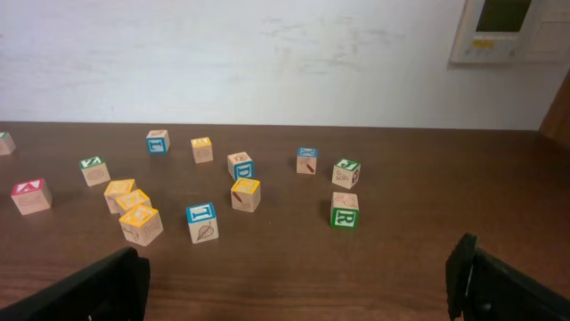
narrower than 5 cm, the cube at pixel (200,213)?
yes
What's the range from the camera to the cube at pixel (200,213)? Round it.
The camera is 32 cm from the cube at pixel (200,213).
